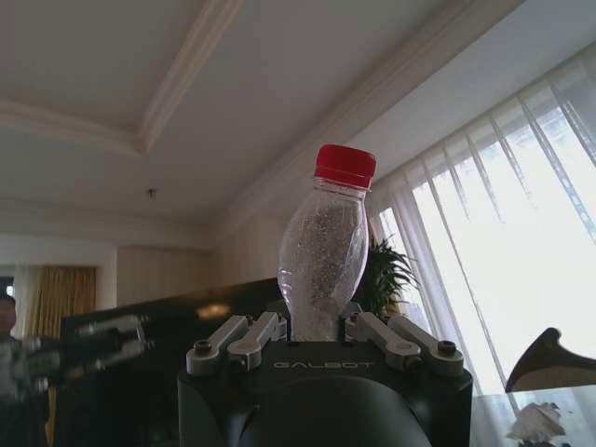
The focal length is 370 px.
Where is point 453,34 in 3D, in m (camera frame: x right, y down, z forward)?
(0.808, -0.971, 1.835)

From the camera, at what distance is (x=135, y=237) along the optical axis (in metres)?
3.140

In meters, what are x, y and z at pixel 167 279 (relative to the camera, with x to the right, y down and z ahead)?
(-1.151, 0.486, 3.291)

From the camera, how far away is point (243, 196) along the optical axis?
319.5 cm

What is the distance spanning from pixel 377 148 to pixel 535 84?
1.042 meters

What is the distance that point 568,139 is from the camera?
2139 millimetres

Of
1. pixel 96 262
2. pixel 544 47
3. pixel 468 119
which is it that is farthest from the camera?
pixel 96 262

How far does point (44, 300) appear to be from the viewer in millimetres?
3195

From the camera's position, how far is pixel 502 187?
239.2 cm

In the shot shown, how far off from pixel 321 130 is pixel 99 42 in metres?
1.386

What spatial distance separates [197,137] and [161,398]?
1.721 metres

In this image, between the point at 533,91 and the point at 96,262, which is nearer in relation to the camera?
the point at 533,91

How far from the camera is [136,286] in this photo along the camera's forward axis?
3.098 metres

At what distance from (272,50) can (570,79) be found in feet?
5.869

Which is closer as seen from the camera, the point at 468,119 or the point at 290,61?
the point at 290,61

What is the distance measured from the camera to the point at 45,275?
3.268 meters

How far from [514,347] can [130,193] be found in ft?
9.377

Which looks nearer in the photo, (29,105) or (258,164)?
(29,105)

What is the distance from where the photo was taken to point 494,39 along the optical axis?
1.783 m

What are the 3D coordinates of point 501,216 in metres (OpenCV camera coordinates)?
(1.354, -0.063, 2.375)

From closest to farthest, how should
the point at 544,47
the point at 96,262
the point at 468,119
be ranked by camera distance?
the point at 544,47, the point at 468,119, the point at 96,262

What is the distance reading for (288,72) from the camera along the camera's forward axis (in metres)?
2.025

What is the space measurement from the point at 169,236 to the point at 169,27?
78.50 inches
